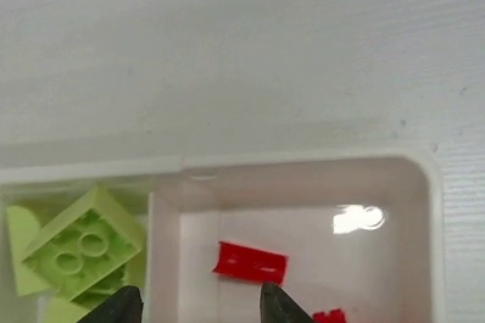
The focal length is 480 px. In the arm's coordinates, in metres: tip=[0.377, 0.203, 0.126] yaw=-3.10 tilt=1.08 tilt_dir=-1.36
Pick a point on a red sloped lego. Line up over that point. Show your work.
Red sloped lego: pixel (247, 265)
Going straight down, the gripper lands at: (266, 304)
Gap right in the image: about -0.005 m
Gap up in the image: about 0.018 m
Image right, in the arm's axes = (cos(yaw), sin(yaw)) = (cos(-3.10), sin(-3.10)) = (-0.999, -0.042)
Image up, in the arm's axes = (-sin(yaw), cos(yaw)) = (0.042, -0.999)
Move = gap right * image right + gap up * image up = -0.005 * (-0.999, -0.042) + 0.018 * (0.042, -0.999) = (0.006, -0.018) m
Goal = tip + move = (0.377, 0.203) + (0.006, -0.018) = (0.383, 0.185) m
Distance to move = sqrt(0.006^2 + (-0.018)^2) = 0.019 m
Already lined up (within 0.02 m)? 0.019 < 0.02, so yes
